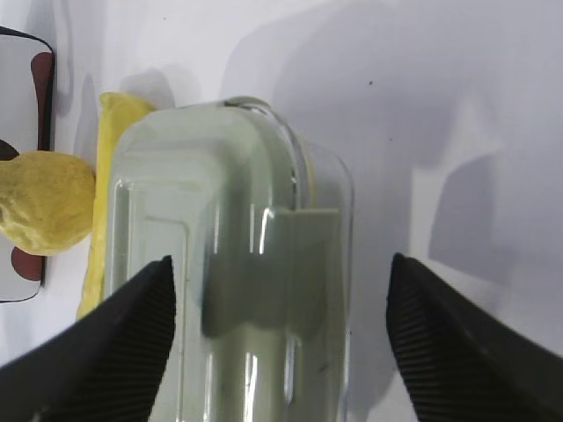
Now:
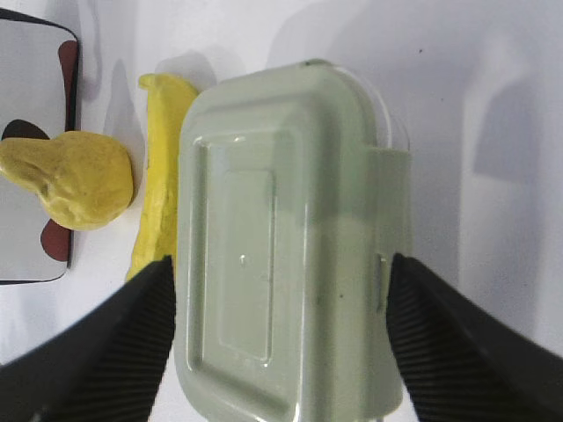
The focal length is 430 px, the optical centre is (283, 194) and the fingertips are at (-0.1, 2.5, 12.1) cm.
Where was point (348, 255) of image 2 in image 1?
[256, 337]
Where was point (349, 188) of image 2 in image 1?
[258, 255]
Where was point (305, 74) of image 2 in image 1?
[220, 117]
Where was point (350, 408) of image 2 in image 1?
out of view
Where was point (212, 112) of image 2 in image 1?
[133, 153]
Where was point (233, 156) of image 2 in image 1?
[152, 203]
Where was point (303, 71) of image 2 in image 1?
[218, 114]
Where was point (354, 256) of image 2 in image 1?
[262, 339]
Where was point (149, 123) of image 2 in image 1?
[99, 149]
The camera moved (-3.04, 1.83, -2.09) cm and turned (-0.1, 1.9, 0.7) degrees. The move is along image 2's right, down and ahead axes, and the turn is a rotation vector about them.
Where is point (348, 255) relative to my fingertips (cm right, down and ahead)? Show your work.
Match in image 1: (256, 337)
Lens distortion: small
With the camera's turn undone = (256, 337) rotated by (0.1, -1.9, -0.7) degrees = (243, 337)
Parallax in x = 243 - 348 = -105 px
Pixels from centre = 243 - 283 = -40 px
Depth = (focal length * move right - pixels from centre * move ahead) / parallax = (430 * (-3.04) - (-40) * (-2.09)) / (-105) = (-1307.2 - 83.6) / (-105) = -1390.8 / (-105) = 13.2 cm
Right of the camera = (x - centre x) * depth / focal length = (348 - 283) * 13.2 / 430 = 2.0 cm
Down from the camera = (y - centre y) * depth / focal length = (255 - 194) * 13.2 / 430 = 1.9 cm
Offset = (right, down, depth) - fingertips = (2.0, 1.9, 13.2) - (-0.1, 2.5, 12.1) = (2.1, -0.6, 1.1) cm
Would closing now pinch that exact spot? maybe
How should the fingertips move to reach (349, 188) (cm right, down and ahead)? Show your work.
Match in image 1: (258, 255)
Lens distortion: small
With the camera's turn undone = (258, 255) rotated by (0.1, -1.9, -0.7) degrees = (244, 255)
Parallax in x = 244 - 349 = -105 px
Pixels from centre = 244 - 283 = -39 px
Depth = (focal length * move right - pixels from centre * move ahead) / parallax = (430 * (-3.04) - (-39) * (-2.09)) / (-105) = (-1307.2 - 81.51) / (-105) = -1388.71 / (-105) = 13.2 cm
Right of the camera = (x - centre x) * depth / focal length = (349 - 283) * 13.2 / 430 = 2.0 cm
Down from the camera = (y - centre y) * depth / focal length = (188 - 194) * 13.2 / 430 = -0.2 cm
Offset = (right, down, depth) - fingertips = (2.0, -0.2, 13.2) - (-0.1, 2.5, 12.1) = (2.1, -2.7, 1.1) cm
Would closing now pinch that exact spot? no
